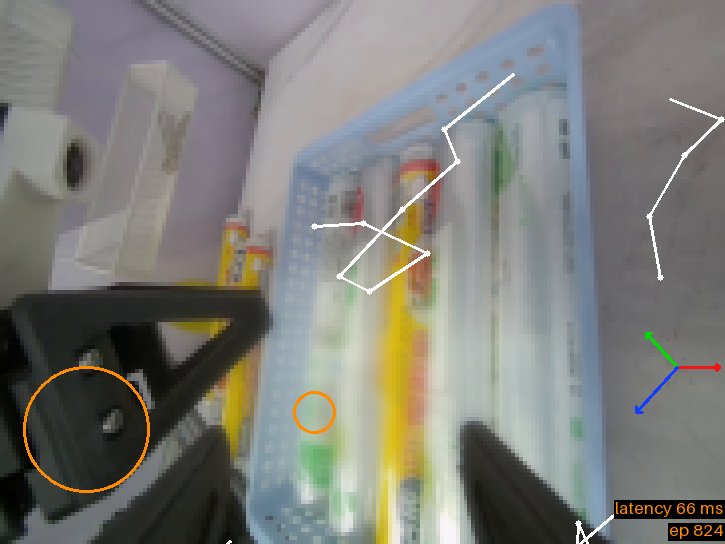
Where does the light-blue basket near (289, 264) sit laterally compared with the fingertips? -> About 58 mm left, I think.
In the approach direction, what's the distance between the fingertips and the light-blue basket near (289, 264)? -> The light-blue basket near (289, 264) is 226 mm ahead.
